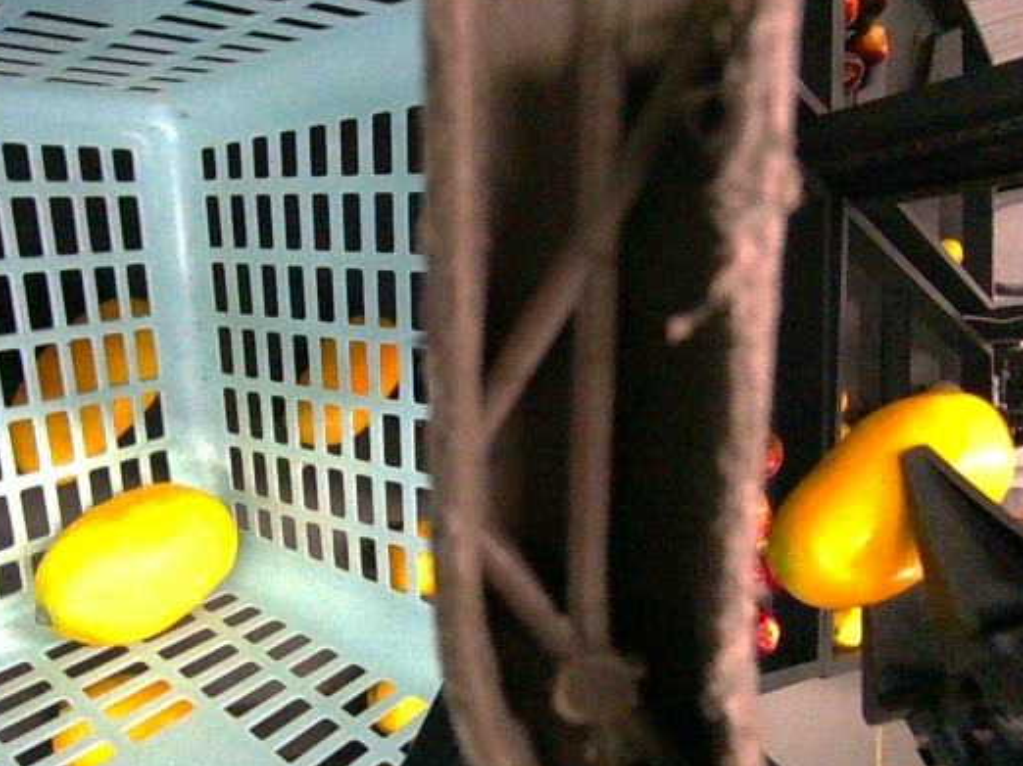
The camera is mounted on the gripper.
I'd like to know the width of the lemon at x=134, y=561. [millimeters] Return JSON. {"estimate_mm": 57}
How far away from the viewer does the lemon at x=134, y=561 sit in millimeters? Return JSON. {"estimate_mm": 303}
